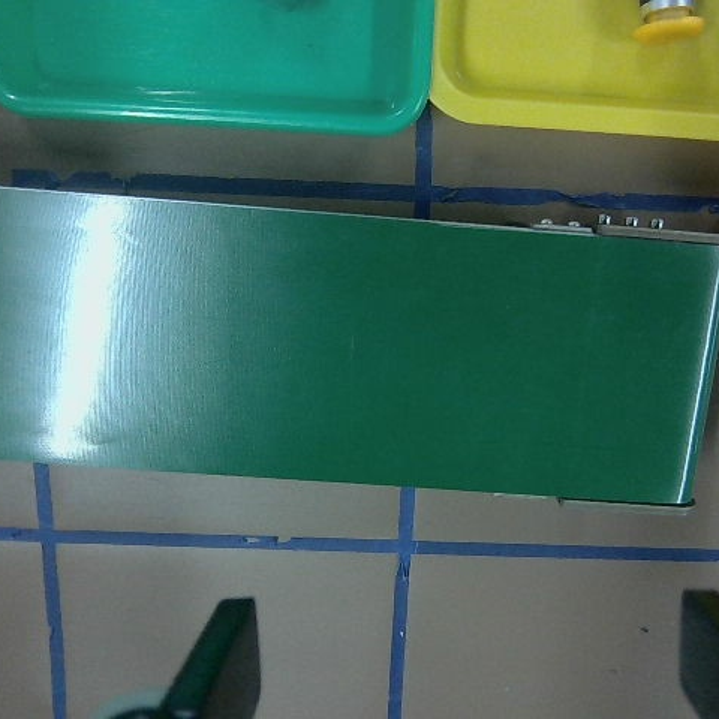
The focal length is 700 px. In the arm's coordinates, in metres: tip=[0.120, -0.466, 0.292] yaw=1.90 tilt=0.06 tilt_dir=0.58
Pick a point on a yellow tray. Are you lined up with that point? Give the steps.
Yellow tray: pixel (522, 63)
Spot straight below the gripper: (429, 393)
Gap right in the image ≈ 0.059 m
Gap up in the image ≈ 0.185 m
Image right, in the arm's axes = (cos(yaw), sin(yaw)) = (cos(1.90), sin(1.90)) = (-0.323, 0.946)
Image up, in the arm's axes = (-sin(yaw), cos(yaw)) = (-0.946, -0.323)
Move = gap right × image right + gap up × image up = 0.059 × (-0.323, 0.946) + 0.185 × (-0.946, -0.323) = (-0.194, -0.004) m
Target = tip + move = (0.120, -0.466) + (-0.194, -0.004) = (-0.074, -0.470) m
Distance to move = √((-0.194)² + (-0.004)²) = 0.194 m
Lined up (within 0.02 m)? 0.194 ≥ 0.02, so no
